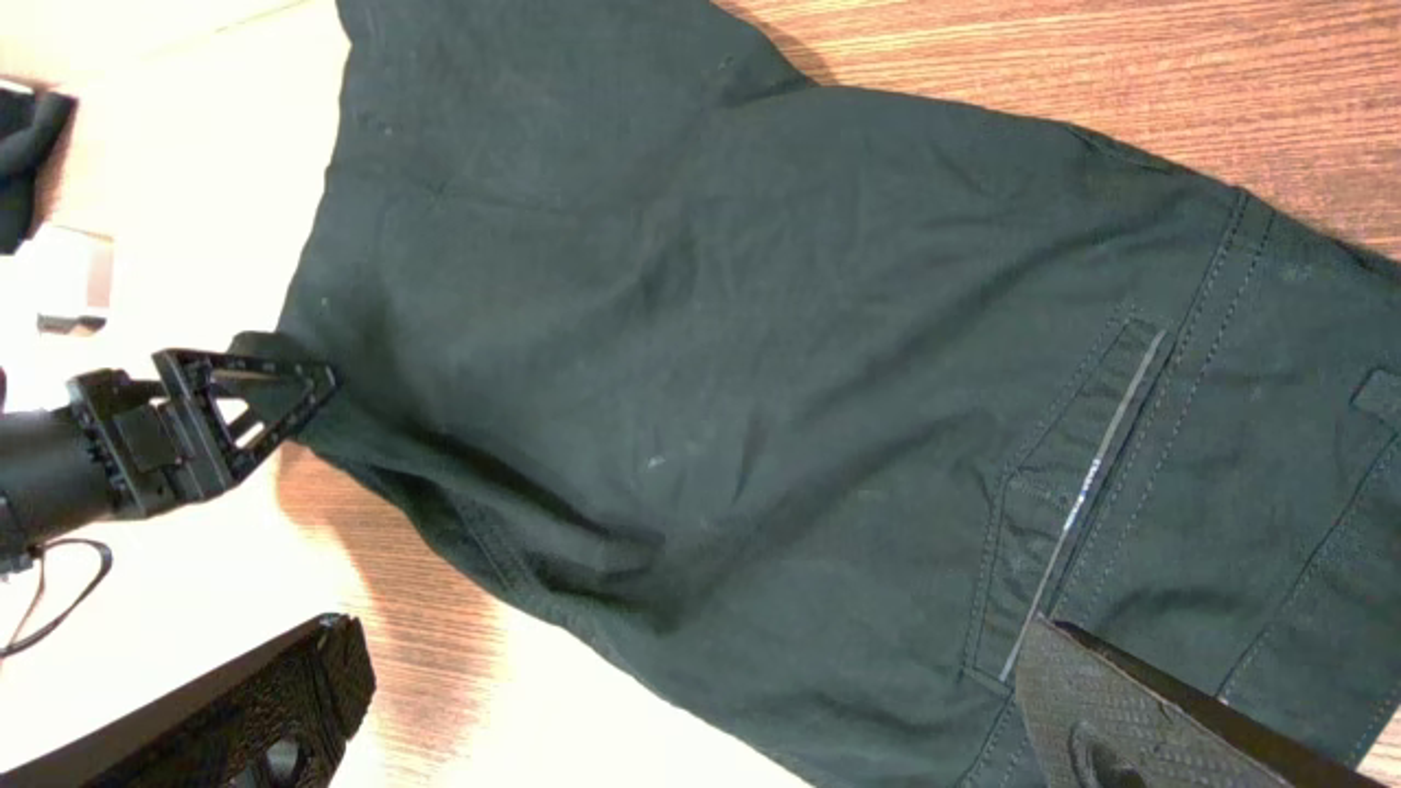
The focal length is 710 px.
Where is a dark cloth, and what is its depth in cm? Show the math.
Location: (740, 316)
Opposite edges: (740, 733), (951, 104)
Size in pixels = sqrt((951 - 740)**2 + (733 - 104)**2) = 663 px
Physical size ~ 25.2 cm
Distance from the camera = focal length * physical size / size in pixels = 710 * 25.2 / 663 = 27.0 cm
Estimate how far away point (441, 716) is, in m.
0.347
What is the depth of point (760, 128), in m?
0.278
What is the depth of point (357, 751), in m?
0.363
